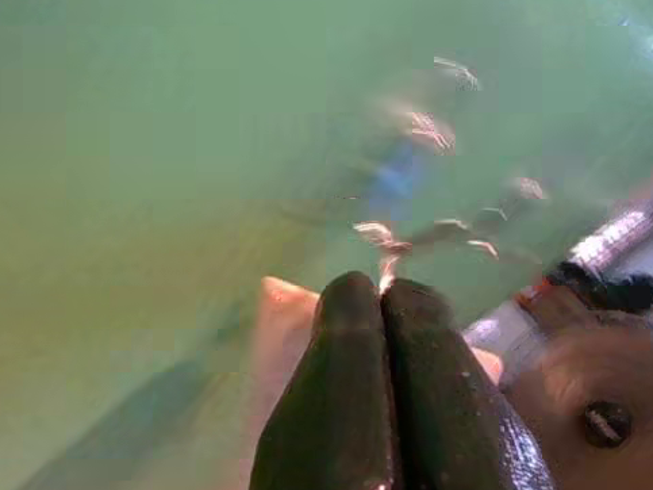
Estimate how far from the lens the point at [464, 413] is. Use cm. 6.3
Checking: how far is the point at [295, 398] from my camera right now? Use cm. 6.6
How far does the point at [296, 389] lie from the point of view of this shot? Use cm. 6.8
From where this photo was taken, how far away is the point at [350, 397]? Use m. 0.063
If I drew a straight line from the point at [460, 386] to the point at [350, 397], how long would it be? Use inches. 0.5
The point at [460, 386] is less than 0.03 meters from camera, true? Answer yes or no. No
